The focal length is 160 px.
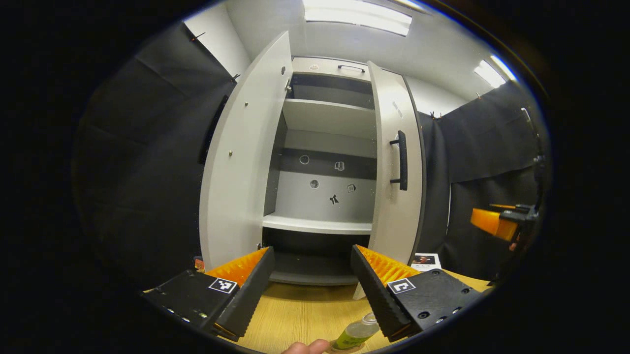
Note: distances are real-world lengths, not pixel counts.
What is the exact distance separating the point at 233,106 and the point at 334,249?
0.72 m

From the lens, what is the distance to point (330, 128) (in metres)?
0.67

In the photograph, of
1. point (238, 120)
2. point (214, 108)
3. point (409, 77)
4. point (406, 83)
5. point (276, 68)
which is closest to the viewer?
point (238, 120)

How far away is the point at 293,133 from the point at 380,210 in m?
0.56

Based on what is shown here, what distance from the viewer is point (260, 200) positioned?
36.2 cm

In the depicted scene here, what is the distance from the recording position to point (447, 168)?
79.2 centimetres

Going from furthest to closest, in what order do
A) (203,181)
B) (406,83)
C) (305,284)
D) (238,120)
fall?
(406,83) > (305,284) > (238,120) > (203,181)

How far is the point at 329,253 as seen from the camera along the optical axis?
0.67 metres

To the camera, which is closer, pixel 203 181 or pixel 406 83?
pixel 203 181

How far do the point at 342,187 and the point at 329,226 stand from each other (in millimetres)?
283

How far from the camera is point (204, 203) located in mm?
147

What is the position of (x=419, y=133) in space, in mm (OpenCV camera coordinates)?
(351, -175, 420)

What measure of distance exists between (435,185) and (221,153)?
3.573 ft

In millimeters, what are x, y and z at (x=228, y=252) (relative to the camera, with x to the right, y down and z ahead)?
(-133, 129, 194)

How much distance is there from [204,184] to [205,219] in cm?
4.5

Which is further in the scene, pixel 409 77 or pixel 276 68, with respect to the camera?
pixel 409 77

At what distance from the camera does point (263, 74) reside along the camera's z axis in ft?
0.77

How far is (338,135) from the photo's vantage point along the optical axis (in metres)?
0.70

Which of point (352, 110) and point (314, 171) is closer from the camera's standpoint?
point (352, 110)

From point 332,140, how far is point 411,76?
1.71 metres

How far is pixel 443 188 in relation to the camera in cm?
78.2

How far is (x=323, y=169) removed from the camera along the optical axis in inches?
27.35

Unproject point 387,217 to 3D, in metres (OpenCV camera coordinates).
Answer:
(0.159, 0.093, 0.306)
